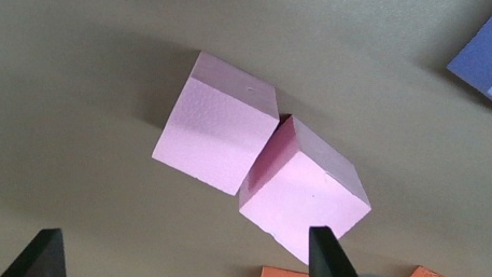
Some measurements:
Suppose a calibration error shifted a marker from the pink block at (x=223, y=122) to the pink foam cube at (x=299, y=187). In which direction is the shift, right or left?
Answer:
right
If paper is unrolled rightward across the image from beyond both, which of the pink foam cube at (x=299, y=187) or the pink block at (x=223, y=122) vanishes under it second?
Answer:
the pink foam cube
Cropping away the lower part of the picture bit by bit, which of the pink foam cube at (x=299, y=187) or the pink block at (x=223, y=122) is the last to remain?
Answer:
the pink block
